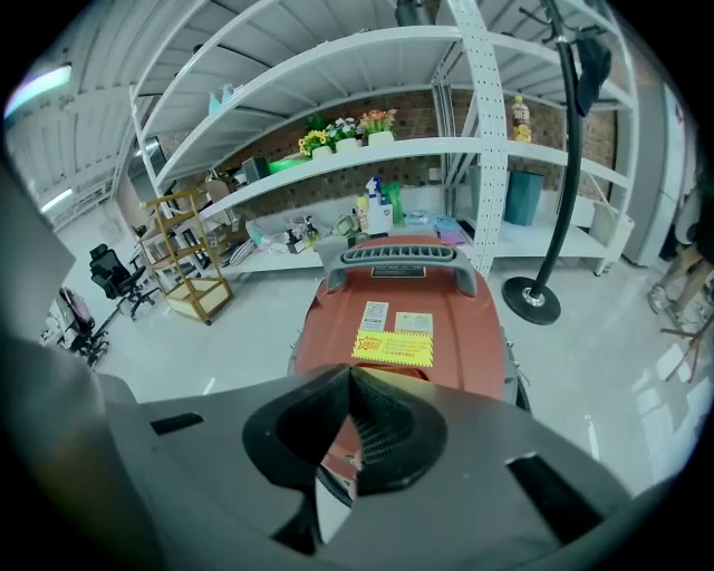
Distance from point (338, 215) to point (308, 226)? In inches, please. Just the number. 20.9
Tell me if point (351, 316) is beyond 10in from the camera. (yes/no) No.
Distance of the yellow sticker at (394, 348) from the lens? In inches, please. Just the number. 5.2
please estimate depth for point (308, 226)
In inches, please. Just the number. 32.6
